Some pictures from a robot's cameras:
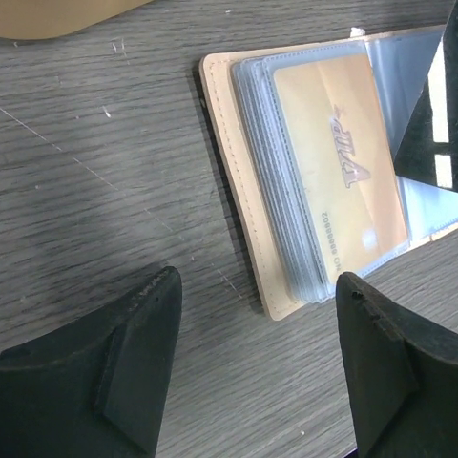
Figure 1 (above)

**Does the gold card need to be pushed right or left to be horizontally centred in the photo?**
Left

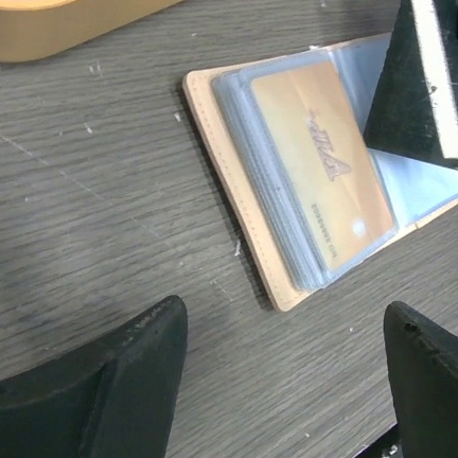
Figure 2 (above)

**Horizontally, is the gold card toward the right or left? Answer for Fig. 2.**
Right

